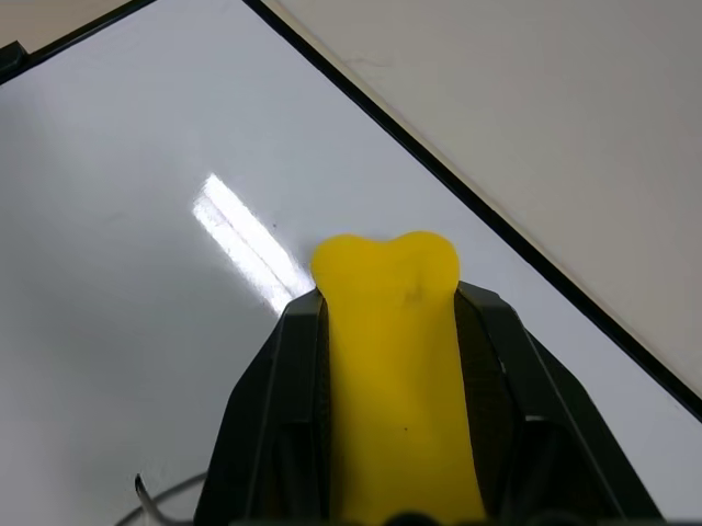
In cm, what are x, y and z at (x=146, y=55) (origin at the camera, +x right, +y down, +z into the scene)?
(-6.4, -6.6, 13.7)

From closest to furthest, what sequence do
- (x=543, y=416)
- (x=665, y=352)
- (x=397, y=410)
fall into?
1. (x=543, y=416)
2. (x=397, y=410)
3. (x=665, y=352)

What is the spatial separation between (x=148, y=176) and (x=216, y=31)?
55 millimetres

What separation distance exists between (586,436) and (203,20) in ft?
0.508

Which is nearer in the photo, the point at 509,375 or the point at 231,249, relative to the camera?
the point at 509,375

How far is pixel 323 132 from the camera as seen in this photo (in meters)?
0.129

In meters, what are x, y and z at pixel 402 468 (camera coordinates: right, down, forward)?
(0.011, 0.038, 0.080)

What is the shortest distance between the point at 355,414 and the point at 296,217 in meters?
0.059

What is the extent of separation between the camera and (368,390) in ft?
0.285

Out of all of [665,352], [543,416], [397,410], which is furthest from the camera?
[665,352]

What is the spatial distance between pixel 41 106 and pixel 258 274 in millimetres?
87

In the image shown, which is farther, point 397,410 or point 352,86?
point 352,86

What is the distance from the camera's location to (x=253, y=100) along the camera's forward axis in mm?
132

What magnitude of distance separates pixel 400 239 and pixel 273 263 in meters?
0.038

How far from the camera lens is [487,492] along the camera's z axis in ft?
0.236

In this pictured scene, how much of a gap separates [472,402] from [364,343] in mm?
24

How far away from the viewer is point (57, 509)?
97 millimetres

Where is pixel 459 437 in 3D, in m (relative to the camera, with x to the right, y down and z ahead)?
(0.022, 0.033, 0.082)

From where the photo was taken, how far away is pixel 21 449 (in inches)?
4.00

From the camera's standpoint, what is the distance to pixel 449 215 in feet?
0.397

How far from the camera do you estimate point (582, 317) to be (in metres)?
0.112

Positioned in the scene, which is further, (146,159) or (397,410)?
(146,159)

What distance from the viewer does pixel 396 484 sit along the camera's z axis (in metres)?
0.078
